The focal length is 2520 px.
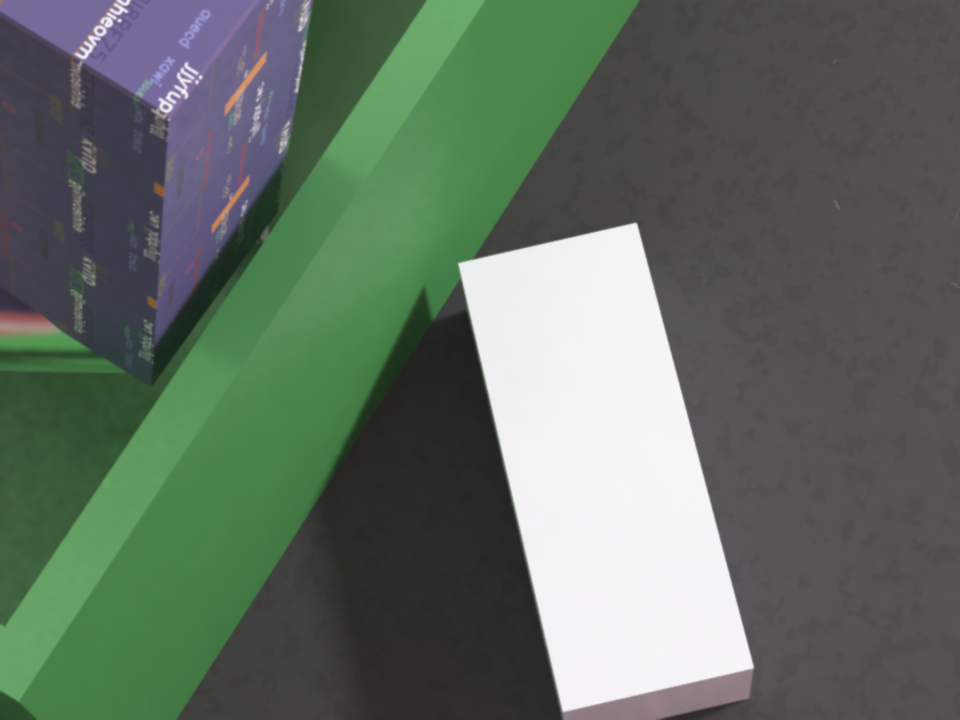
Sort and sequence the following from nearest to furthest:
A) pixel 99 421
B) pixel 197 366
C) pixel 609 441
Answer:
pixel 197 366, pixel 609 441, pixel 99 421

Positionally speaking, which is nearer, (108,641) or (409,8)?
(108,641)

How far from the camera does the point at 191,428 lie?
0.591m

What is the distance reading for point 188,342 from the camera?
0.726 metres

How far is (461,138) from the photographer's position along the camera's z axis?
66.5 centimetres

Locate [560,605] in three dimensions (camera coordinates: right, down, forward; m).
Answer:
(0.021, 0.064, 0.658)

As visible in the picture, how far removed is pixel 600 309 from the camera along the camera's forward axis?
68.7 centimetres

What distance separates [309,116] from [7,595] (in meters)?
0.167

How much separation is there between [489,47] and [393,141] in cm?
4.8

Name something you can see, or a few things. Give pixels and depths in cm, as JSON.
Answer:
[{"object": "block", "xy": [605, 480], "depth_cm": 67.0}]

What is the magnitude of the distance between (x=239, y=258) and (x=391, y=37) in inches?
5.31

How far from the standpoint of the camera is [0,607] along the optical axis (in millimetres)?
701

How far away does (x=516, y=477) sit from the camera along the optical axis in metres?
0.672

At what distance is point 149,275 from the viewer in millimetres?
573

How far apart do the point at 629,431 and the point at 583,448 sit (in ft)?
0.043

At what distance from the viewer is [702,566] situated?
2.164 feet

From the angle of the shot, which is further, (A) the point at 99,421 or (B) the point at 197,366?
(A) the point at 99,421

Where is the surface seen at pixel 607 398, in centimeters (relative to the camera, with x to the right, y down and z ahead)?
(3.4, 1.0, 67.8)
